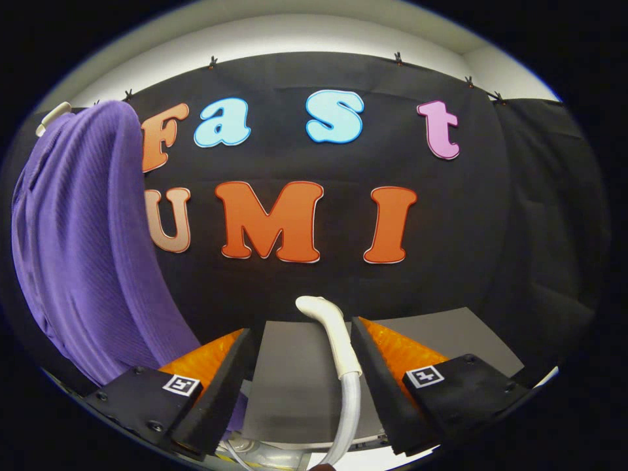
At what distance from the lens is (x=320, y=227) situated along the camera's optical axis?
731 millimetres

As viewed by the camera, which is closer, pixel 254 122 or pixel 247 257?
pixel 254 122

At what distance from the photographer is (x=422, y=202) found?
2.333ft

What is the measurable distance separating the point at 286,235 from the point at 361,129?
49.9 centimetres

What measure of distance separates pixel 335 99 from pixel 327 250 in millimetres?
636

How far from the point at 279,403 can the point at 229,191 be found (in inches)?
27.88

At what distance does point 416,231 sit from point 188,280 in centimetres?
95.9

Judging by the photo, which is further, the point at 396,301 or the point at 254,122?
the point at 396,301

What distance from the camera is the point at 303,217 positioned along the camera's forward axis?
718 millimetres

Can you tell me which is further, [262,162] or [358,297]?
[358,297]

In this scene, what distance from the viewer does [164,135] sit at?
633 millimetres

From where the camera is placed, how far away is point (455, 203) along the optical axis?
0.707 m

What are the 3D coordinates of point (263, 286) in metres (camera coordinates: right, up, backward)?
(-0.193, -0.229, -0.795)

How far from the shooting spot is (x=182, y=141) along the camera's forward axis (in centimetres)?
64.2

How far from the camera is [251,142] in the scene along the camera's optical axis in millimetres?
652

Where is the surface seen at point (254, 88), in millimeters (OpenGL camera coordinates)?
(-209, 641, -599)

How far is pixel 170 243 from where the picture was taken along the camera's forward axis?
2.478 ft

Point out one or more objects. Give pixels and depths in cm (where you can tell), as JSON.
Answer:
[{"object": "black cloth wall", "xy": [519, 229]}, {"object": "white garment steamer", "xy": [335, 333], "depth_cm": 32.4}, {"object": "white ceiling band", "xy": [297, 32]}, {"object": "white hanger", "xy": [52, 118]}, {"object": "grey tabletop", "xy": [297, 379], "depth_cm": 26.5}, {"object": "purple ribbed garment", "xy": [87, 248]}]
